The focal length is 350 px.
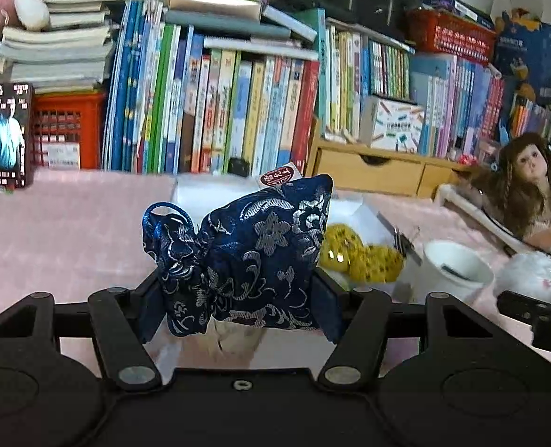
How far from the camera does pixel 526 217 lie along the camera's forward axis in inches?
19.40

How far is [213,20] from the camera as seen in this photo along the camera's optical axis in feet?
1.638

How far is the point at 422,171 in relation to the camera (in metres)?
0.684

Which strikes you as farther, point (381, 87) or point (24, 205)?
point (381, 87)

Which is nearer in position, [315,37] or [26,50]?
[26,50]

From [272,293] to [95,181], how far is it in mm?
456

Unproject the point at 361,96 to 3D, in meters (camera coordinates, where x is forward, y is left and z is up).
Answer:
(0.658, -0.176, 0.251)

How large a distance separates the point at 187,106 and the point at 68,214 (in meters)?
0.276

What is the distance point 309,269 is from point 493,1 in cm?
101.9

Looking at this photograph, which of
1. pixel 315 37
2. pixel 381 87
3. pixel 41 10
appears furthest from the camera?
pixel 381 87

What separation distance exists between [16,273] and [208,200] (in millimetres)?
284

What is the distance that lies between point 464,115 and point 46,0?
865 mm

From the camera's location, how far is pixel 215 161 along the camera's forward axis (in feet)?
2.060

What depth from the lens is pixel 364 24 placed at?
595 millimetres

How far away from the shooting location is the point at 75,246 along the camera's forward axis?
0.344 m

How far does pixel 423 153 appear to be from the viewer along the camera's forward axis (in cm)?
69.0

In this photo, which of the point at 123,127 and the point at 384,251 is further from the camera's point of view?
the point at 123,127

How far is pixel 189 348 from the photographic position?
0.868 ft

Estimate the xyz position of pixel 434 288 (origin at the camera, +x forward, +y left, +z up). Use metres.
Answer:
(0.290, -0.143, -0.060)

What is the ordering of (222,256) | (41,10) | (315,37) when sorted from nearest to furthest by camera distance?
(222,256), (41,10), (315,37)

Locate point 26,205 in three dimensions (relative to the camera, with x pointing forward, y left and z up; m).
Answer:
(0.388, 0.333, 0.017)

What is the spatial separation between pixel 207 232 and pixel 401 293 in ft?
0.880

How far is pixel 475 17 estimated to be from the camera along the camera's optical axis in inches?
23.63
